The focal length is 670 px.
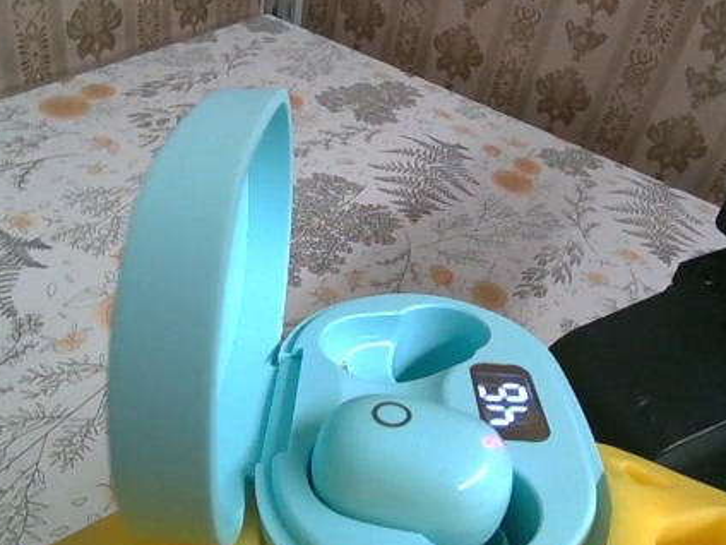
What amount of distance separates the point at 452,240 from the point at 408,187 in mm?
77

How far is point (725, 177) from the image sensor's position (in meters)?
0.71

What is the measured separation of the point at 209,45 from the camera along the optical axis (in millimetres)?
748

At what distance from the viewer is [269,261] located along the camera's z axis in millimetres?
100

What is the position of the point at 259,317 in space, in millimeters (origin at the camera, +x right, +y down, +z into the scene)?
(-14, 6, 96)

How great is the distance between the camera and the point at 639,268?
55.9cm

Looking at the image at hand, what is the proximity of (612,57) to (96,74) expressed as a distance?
0.54 m

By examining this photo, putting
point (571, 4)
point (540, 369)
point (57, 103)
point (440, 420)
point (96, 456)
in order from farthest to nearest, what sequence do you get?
point (571, 4) > point (57, 103) > point (96, 456) > point (540, 369) > point (440, 420)

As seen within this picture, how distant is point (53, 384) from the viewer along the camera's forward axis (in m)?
0.38

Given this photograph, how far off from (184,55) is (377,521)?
72.3cm

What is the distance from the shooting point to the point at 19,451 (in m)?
0.35

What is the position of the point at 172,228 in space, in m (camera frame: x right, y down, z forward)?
(-0.015, -0.004, 0.055)

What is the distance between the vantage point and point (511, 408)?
82 millimetres

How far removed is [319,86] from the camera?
0.72 m

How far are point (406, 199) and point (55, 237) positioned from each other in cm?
27.3

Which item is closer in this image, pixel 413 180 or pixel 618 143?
pixel 413 180

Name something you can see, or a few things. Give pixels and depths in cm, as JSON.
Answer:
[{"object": "teal earbud", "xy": [411, 473], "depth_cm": 6.5}]

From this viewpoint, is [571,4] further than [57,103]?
Yes
